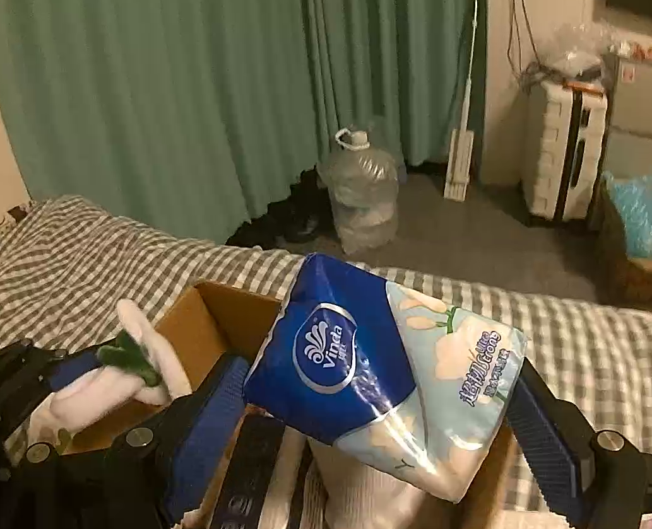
<question>Give the 3D distance separating the blue Vinda tissue pack near 382,374 and the surface at 339,489. Answer in meters. Number only.</question>
<answer>0.10</answer>
<question>Give the 3D distance separating the surface at 517,270 and the suitcase near 560,145. Answer in meters. Number only.</question>
<answer>0.52</answer>
<question>Give the 3D distance separating the surface at 514,260 and the surface at 343,213. Answer in meters. Number only.</question>
<answer>0.71</answer>
